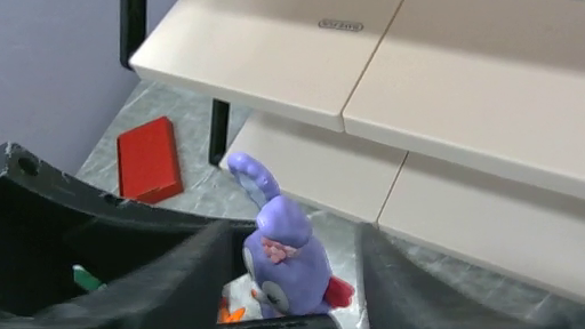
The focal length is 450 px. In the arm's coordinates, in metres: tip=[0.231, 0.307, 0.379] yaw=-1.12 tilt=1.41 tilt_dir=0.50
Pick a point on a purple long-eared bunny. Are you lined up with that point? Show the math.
Purple long-eared bunny: pixel (288, 265)
Where the gripper would land, going straight down: (296, 239)
Gap right in the picture ≈ -0.004 m
Gap up in the picture ≈ -0.008 m
Picture right, in the arm's axes = (cos(yaw), sin(yaw)) = (cos(-1.12), sin(-1.12)) = (0.436, -0.900)
Picture up, in the arm's axes = (-sin(yaw), cos(yaw)) = (0.900, 0.436)
Move = gap right × picture right + gap up × picture up = -0.004 × (0.436, -0.900) + (-0.008) × (0.900, 0.436) = (-0.009, 0.000) m
Goal = tip + move = (0.231, 0.307) + (-0.009, 0.000) = (0.222, 0.307) m
Distance to move = √((-0.009)² + 0.000²) = 0.009 m
Lined up (within 0.02 m)? 0.009 < 0.02, so yes
